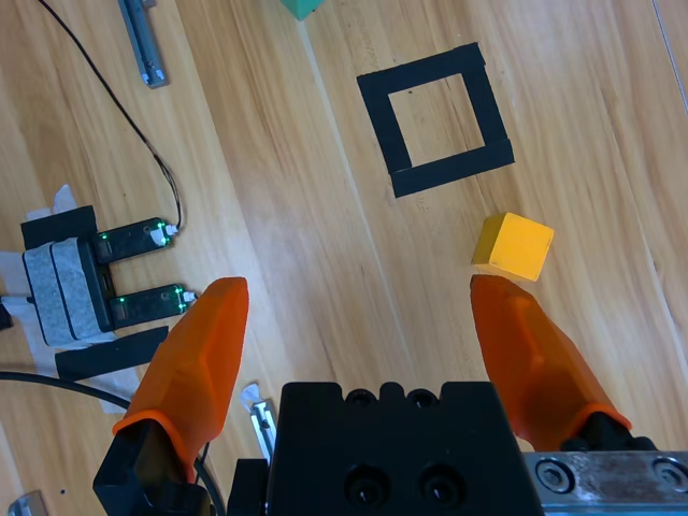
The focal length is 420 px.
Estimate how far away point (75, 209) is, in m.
0.323
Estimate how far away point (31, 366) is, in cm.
32.2
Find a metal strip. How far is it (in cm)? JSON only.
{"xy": [145, 44], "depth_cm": 31.4}
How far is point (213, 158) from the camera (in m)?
0.329
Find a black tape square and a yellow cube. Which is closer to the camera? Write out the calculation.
Black tape square: pixel (386, 129), depth ≈ 33.6 cm
Yellow cube: pixel (515, 245), depth ≈ 30.1 cm
Depths: 30.1 < 33.6
Closer to the camera: yellow cube
